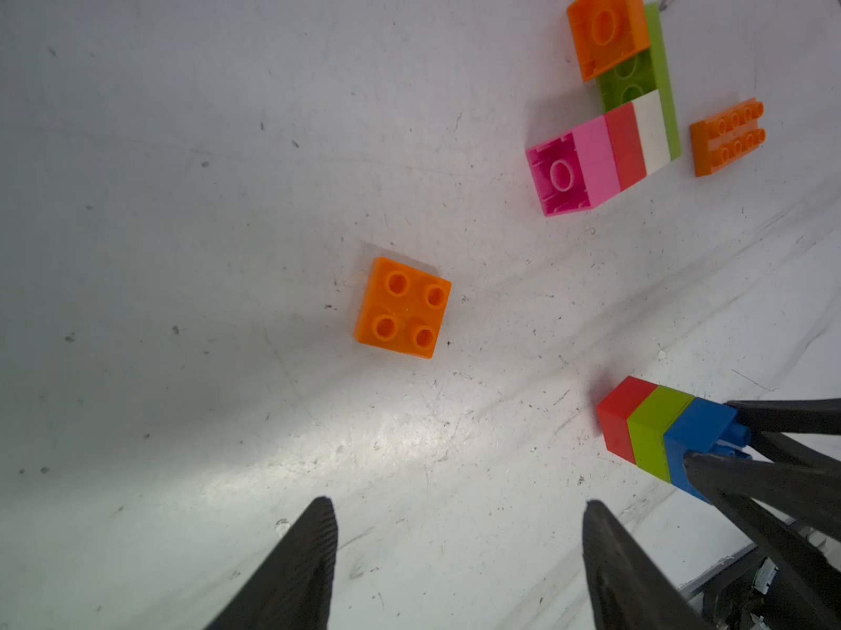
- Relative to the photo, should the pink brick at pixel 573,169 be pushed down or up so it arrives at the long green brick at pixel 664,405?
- Down.
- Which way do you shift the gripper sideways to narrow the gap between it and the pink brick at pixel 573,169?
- Right.
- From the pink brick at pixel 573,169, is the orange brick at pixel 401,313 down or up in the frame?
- Down.
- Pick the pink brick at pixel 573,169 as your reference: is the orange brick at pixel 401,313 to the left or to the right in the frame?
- Left.
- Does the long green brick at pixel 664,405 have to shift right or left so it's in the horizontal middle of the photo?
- Left.
